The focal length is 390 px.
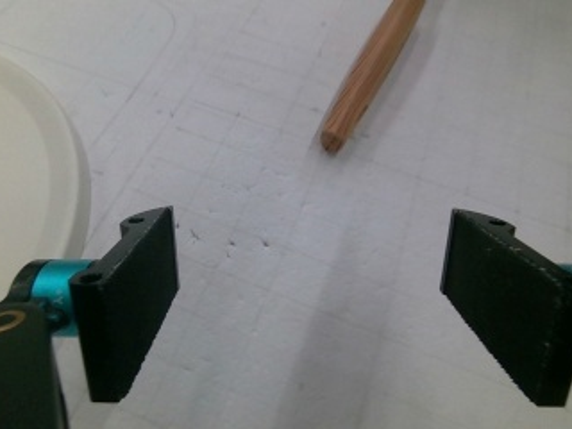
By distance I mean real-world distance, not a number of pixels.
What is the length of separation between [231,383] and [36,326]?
9.5cm

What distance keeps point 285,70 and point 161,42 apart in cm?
7.3

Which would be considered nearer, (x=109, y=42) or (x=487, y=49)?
(x=109, y=42)

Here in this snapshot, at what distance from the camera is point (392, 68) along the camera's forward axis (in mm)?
228

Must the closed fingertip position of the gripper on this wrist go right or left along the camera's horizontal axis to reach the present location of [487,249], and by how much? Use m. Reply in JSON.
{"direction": "right", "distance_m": 0.039}

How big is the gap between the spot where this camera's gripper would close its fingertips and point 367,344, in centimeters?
6.4

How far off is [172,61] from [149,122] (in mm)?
44

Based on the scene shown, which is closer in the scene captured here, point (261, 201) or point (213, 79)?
point (261, 201)

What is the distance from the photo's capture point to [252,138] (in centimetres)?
19.4

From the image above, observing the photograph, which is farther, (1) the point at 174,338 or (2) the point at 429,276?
(2) the point at 429,276

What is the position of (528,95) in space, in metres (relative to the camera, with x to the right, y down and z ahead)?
(0.140, -0.069, 0.228)

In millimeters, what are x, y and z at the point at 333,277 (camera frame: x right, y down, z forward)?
(20, 27, 165)

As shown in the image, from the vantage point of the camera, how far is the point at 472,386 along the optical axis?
15.0cm

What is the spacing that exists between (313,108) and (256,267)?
0.095 m

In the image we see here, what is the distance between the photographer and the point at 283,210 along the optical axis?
17.7 centimetres

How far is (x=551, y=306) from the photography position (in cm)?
7.0

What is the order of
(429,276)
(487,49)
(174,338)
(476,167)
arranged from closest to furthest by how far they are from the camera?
(174,338), (429,276), (476,167), (487,49)

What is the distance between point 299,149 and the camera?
19.4cm

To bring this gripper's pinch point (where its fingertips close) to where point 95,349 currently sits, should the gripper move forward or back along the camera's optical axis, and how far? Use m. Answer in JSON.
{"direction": "back", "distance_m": 0.044}

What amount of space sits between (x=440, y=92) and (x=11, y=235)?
0.734ft

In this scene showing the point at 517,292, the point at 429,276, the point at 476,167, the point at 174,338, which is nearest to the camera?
the point at 517,292

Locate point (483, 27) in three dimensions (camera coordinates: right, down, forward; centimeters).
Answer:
(12.8, -12.1, 25.4)

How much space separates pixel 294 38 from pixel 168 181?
121mm

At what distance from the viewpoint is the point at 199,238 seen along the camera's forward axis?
6.57 inches

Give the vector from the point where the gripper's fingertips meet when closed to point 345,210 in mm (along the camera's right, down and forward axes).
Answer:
(22, -10, 67)

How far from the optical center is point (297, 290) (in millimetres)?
161

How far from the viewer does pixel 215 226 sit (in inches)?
6.70
